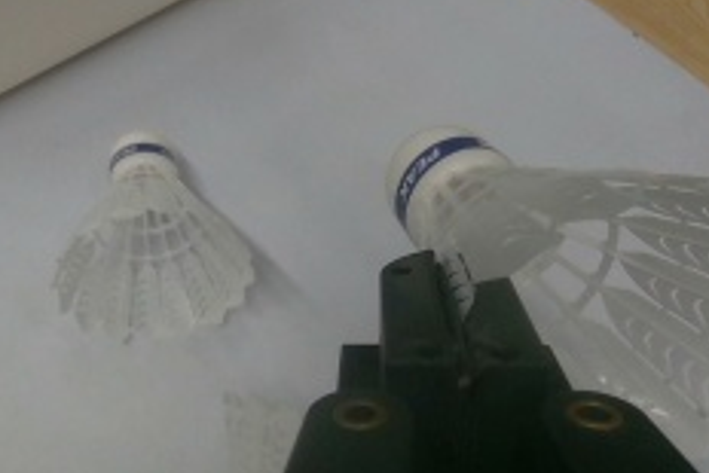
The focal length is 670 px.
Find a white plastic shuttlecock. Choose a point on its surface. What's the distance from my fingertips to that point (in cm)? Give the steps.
Where the fingertips would meet: pixel (424, 312), depth ~ 11.2 cm
White plastic shuttlecock: pixel (154, 279), depth ~ 25.3 cm
Forward = object depth - fingertip depth = 25.3 - 11.2 = 14.1 cm
Right of the fingertips ~ -9.2 cm
Down from the fingertips ~ -0.4 cm
Total distance = sqrt(forward**2 + right**2 + down**2) = sqrt(14.1**2 + (-9.2)**2 + (-0.4)**2) = 16.8 cm
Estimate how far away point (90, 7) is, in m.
0.277
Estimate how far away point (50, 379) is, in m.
0.236
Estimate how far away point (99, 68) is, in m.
0.300
